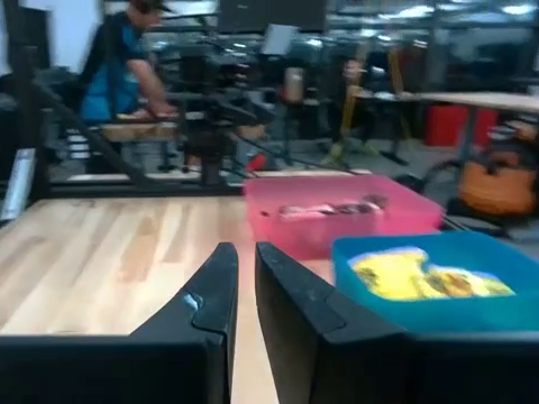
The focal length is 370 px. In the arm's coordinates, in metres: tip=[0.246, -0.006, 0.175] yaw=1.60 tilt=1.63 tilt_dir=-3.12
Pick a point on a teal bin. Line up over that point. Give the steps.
Teal bin: pixel (526, 312)
Going straight down, the gripper lands: below the picture
Gap right in the picture: about 0.254 m
Gap up in the picture: about 0.171 m
Picture right, in the arm's axes = (cos(yaw), sin(yaw)) = (cos(1.60), sin(1.60)) = (-0.029, 1.000)
Picture up, in the arm's axes = (-sin(yaw), cos(yaw)) = (-1.000, -0.029)
Move = gap right * picture right + gap up * picture up = 0.254 * (-0.029, 1.000) + 0.171 * (-1.000, -0.029) = (-0.178, 0.249) m
Target = tip + move = (0.246, -0.006) + (-0.178, 0.249) = (0.068, 0.243) m
Distance to move = sqrt((-0.178)^2 + 0.249^2) = 0.306 m
Lined up to begin with (within 0.02 m)? 0.306 >= 0.02, so no
